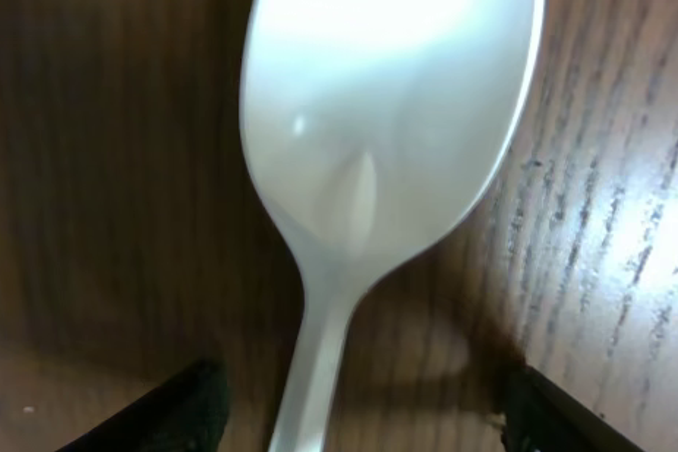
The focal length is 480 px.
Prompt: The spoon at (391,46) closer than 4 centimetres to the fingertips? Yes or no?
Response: no

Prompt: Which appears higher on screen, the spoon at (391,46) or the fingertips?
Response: the spoon at (391,46)

